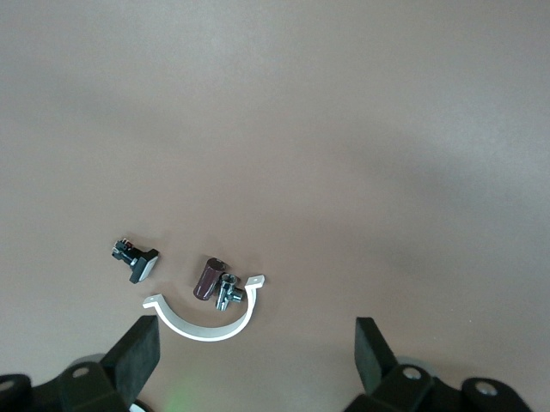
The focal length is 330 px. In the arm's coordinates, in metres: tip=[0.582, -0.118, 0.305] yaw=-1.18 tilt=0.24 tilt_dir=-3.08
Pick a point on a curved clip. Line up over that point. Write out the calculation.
Curved clip: pixel (207, 333)
Going straight down, the gripper lands at: (287, 185)
Error right in the image ≈ -0.133 m
Error up in the image ≈ -0.248 m
Image right, in the arm's axes = (cos(yaw), sin(yaw)) = (cos(-1.18), sin(-1.18)) = (0.381, -0.925)
Image up, in the arm's axes = (-sin(yaw), cos(yaw)) = (0.925, 0.381)
Move = error right × image right + error up × image up = -0.133 × (0.381, -0.925) + (-0.248) × (0.925, 0.381) = (-0.280, 0.029) m
Goal = tip + move = (0.582, -0.118) + (-0.280, 0.029) = (0.302, -0.089) m
Distance to move = √((-0.280)² + 0.029²) = 0.281 m
Lined up before moving (within 0.02 m)? 0.281 ≥ 0.02, so no
